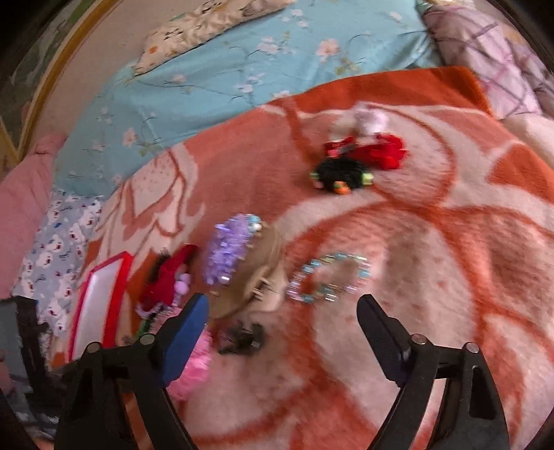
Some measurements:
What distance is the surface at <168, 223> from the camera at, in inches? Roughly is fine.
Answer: 17 in.
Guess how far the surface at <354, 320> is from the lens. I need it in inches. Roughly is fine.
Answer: 6 in.
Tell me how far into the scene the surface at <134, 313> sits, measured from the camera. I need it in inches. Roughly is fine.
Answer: 12 in.
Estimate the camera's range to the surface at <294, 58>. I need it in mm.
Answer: 376 mm.
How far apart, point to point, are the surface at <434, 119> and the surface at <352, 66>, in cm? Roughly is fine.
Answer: 27 cm.
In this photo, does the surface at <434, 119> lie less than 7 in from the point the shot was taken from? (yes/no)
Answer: No.
